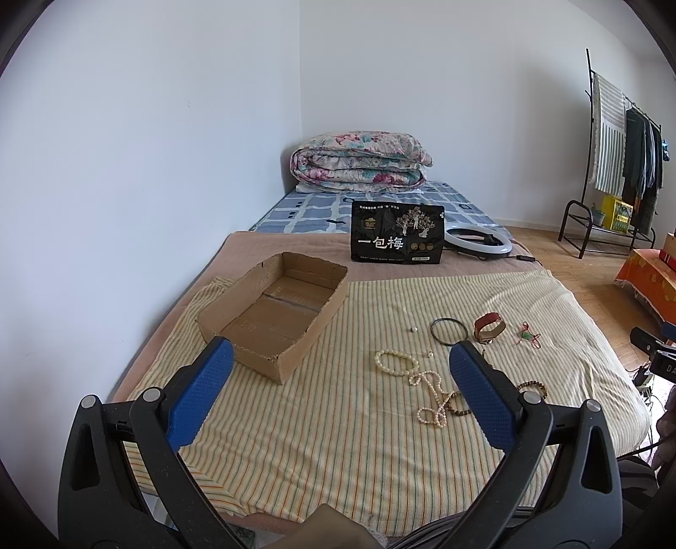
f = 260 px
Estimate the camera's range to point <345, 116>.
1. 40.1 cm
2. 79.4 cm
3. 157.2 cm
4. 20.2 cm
3.

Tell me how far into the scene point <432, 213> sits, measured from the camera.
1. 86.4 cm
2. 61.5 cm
2.

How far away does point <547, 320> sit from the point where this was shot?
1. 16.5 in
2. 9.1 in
1.

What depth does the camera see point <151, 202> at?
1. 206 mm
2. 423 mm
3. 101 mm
2.

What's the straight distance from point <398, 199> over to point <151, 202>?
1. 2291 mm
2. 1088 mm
2.

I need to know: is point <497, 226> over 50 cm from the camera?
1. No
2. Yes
2.

